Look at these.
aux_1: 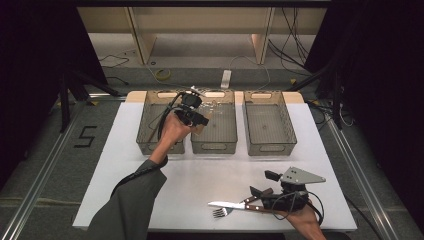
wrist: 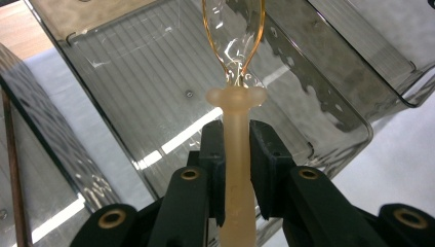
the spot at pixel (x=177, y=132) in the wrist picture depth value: 8.7 inches
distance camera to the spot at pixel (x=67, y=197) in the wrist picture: 7.4 inches
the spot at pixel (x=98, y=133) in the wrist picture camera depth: 8.3 inches
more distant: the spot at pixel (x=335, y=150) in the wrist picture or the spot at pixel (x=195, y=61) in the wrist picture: the spot at pixel (x=195, y=61) in the wrist picture
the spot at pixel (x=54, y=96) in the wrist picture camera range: 8.5 inches
